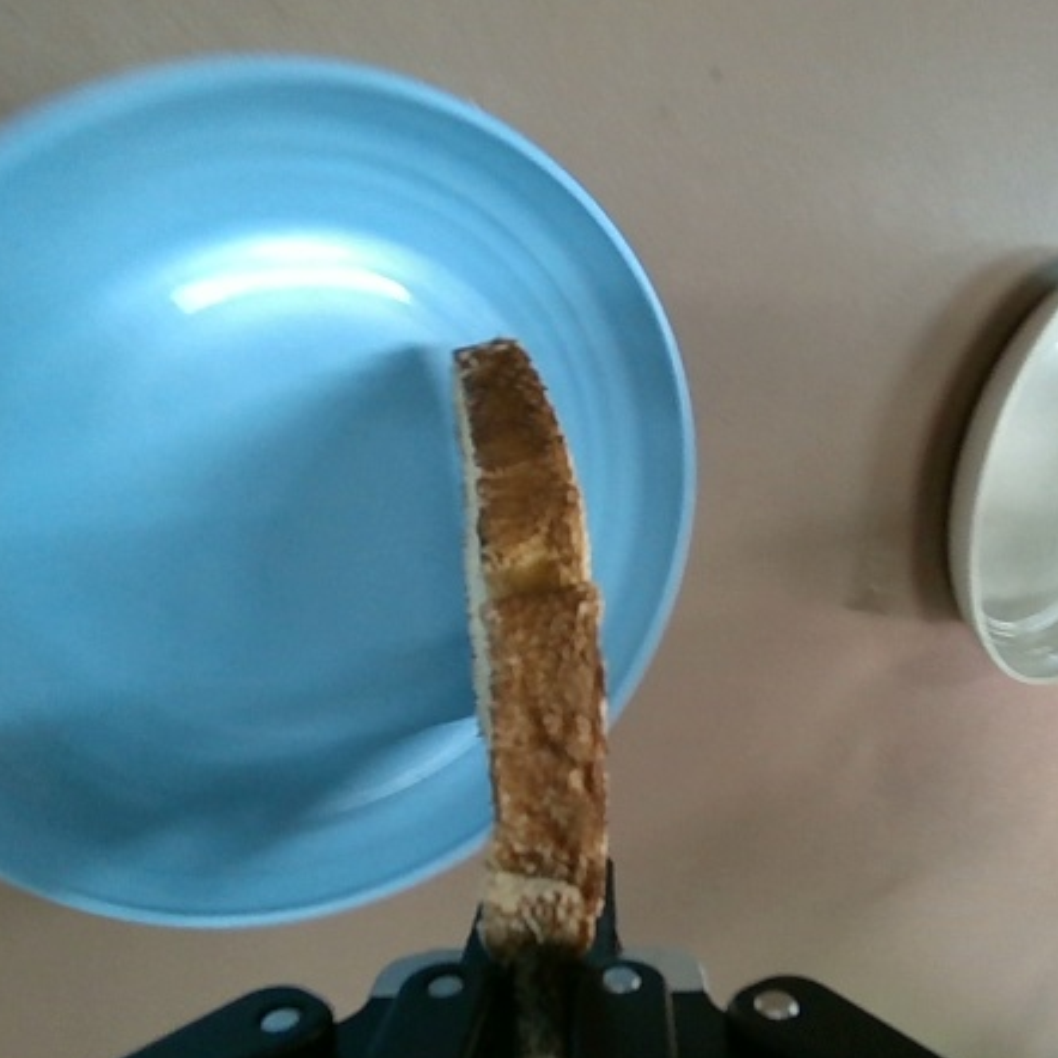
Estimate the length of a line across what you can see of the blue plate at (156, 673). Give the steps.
Actual size ≈ 19.9 cm
Opposite edges: (266, 58), (266, 920)
Size in the image = 920 - 58 = 862 px
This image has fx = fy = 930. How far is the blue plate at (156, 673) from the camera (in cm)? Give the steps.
Distance = focal length · actual size / size in the image = 930 · 19.9 / 862 = 21.5 cm
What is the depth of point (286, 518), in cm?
22.2
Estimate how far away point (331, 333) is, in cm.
21.7
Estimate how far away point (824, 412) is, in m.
0.33
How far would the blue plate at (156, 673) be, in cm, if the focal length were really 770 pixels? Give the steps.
Distance = focal length · actual size / size in the image = 770 · 19.9 / 862 = 17.8 cm
